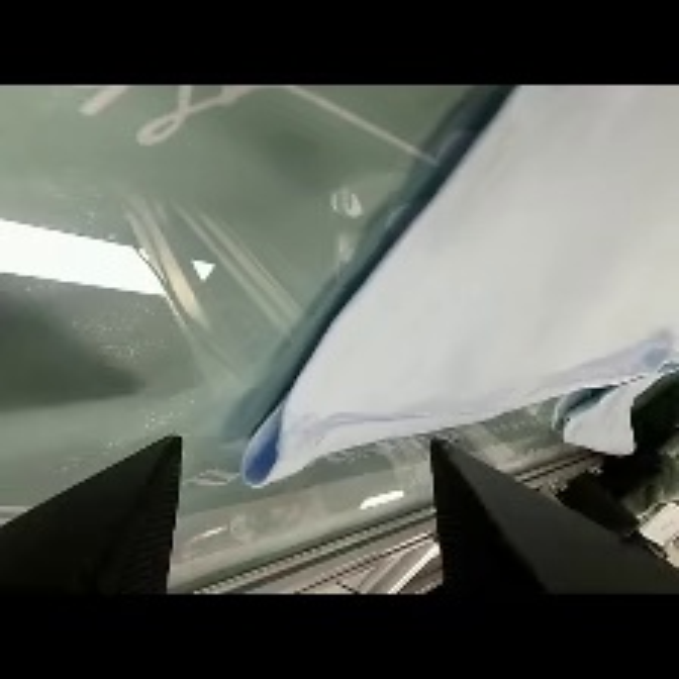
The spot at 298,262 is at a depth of 7.0 inches.
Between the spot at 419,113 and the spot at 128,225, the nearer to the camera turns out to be the spot at 128,225.
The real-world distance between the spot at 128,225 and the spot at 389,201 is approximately 2.9 inches.
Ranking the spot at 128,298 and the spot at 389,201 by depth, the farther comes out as the spot at 389,201.
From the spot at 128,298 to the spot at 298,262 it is 1.8 inches.
